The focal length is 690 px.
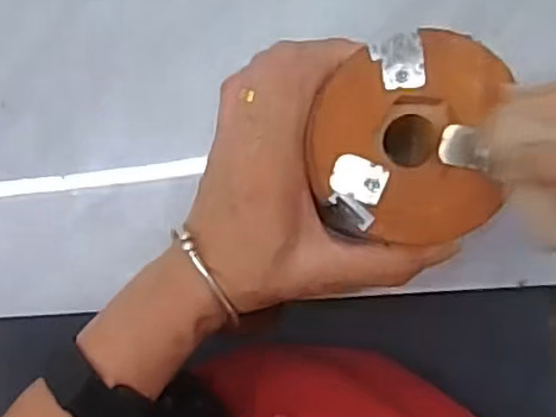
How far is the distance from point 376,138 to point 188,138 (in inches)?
5.08

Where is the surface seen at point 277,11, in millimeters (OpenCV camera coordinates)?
(-3, -102, 376)

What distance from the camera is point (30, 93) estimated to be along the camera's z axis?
365 mm

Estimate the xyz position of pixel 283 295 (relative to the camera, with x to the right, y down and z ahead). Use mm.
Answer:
(1, 39, 310)

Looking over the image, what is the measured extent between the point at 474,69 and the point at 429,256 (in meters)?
0.078

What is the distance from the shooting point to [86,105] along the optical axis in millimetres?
368

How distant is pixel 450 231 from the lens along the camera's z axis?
0.273 metres

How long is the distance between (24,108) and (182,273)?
0.449 feet

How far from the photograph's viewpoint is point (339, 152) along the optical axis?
0.883ft

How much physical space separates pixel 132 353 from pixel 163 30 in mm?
174

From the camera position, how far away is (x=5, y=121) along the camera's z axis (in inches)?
14.32

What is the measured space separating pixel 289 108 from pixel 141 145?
116 millimetres

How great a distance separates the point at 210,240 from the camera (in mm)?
311

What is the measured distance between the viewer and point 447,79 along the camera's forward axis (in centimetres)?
27.2

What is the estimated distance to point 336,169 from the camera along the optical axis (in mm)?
268

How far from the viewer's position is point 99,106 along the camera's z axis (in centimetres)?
36.9

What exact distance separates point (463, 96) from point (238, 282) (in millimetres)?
118

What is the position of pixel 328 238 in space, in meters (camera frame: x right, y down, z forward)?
(0.020, 0.014, 0.305)
